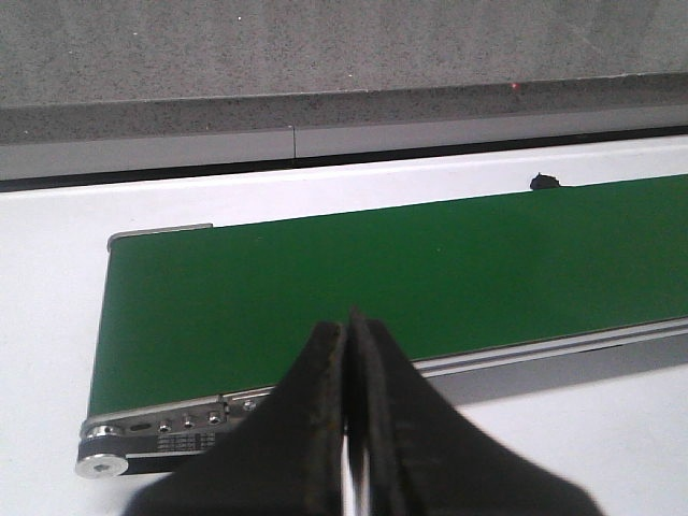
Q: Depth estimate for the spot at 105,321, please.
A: It's roughly 0.35 m from the lens.
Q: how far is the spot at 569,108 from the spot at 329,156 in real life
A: It comes to 0.29 m.
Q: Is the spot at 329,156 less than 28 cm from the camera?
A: Nope.
